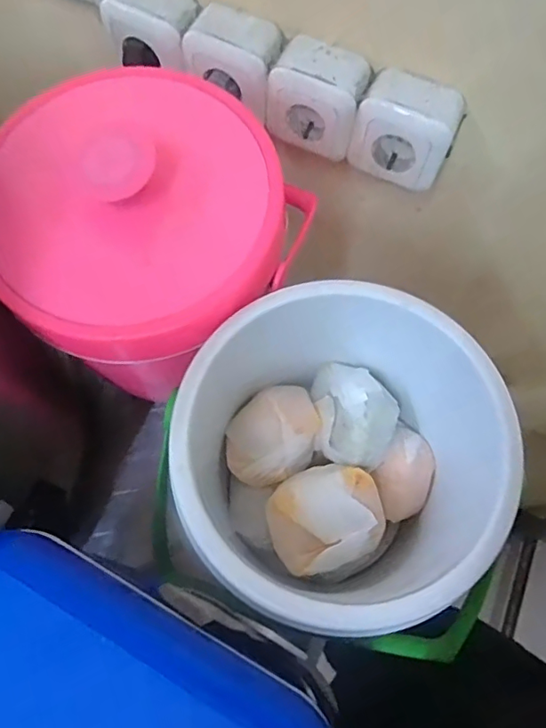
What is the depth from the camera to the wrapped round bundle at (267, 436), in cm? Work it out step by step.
Edge pixels: (272, 386), (272, 487)
Actual size across the view ~ 8.4 cm
Apparent size = 487 - 386 = 101 px
Focal length ~ 530 px
Distance from the camera = focal length * actual size / apparent size = 530 * 8.4 / 101 = 44.1 cm
